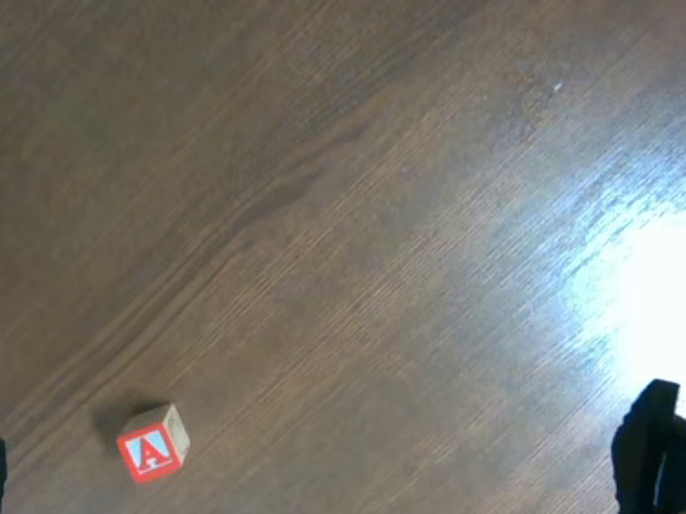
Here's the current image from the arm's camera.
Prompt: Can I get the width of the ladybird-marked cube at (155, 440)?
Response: Approximately 0.038 m.

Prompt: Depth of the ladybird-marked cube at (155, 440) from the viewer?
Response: 0.346 m or so.

